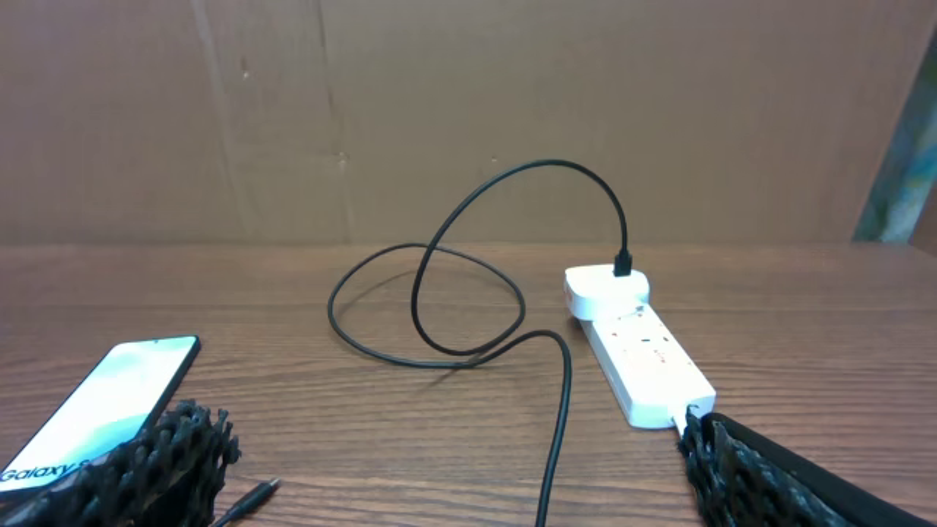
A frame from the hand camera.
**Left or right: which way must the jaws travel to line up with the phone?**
Left, I think.

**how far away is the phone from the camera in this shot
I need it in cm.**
Its depth is about 36 cm.

